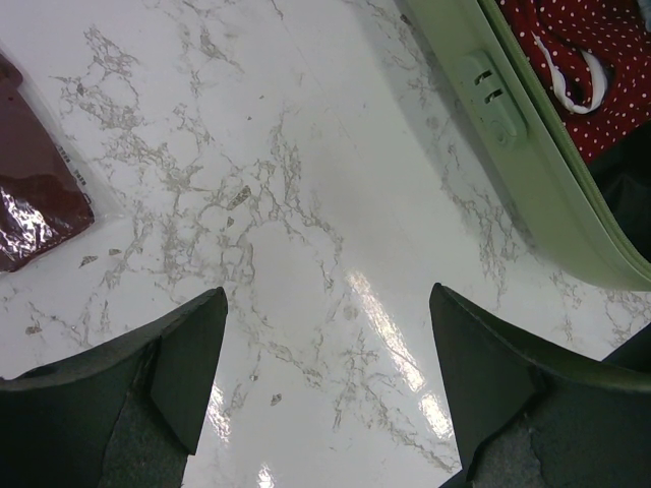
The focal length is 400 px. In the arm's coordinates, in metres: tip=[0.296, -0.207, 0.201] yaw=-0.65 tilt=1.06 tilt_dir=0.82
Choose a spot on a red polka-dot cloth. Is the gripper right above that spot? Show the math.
Red polka-dot cloth: at (604, 27)
Going straight down, the gripper lands at: (289, 305)
Gap right in the picture ≈ 0.242 m
Gap up in the picture ≈ 0.218 m
Picture right, in the arm's axes = (cos(yaw), sin(yaw)) = (cos(-0.65), sin(-0.65)) = (0.796, -0.605)
Picture up, in the arm's axes = (-sin(yaw), cos(yaw)) = (0.605, 0.796)
Move = gap right · picture right + gap up · picture up = 0.242 · (0.796, -0.605) + 0.218 · (0.605, 0.796) = (0.325, 0.027) m
Goal = tip + move = (0.296, -0.207) + (0.325, 0.027) = (0.621, -0.180) m
Distance to move = √(0.325² + 0.027²) = 0.326 m
Lined up (within 0.02 m)? 0.326 ≥ 0.02, so no
